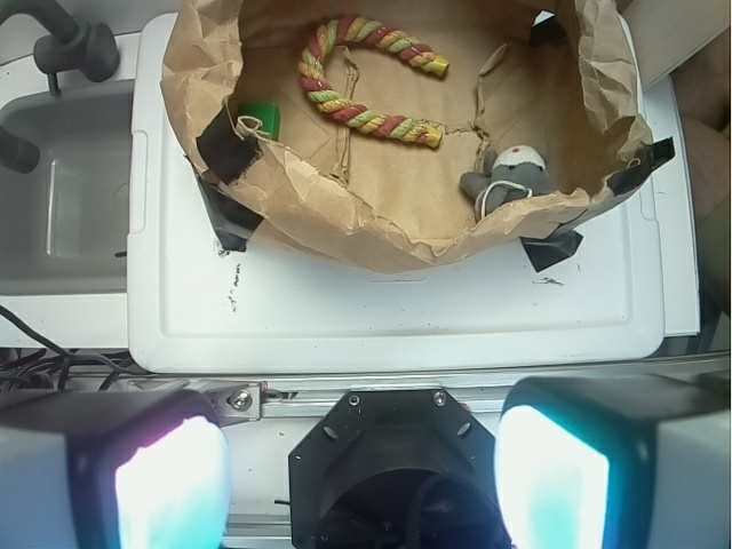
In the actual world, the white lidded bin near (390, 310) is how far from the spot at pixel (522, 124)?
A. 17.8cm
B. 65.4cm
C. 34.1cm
A
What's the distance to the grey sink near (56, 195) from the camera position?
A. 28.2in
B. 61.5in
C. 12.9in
C
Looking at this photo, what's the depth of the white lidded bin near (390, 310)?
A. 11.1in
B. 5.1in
A
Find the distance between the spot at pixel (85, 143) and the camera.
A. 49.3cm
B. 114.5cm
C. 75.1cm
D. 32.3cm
D
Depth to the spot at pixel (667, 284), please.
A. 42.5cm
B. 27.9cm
B
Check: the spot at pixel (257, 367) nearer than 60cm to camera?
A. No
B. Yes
B
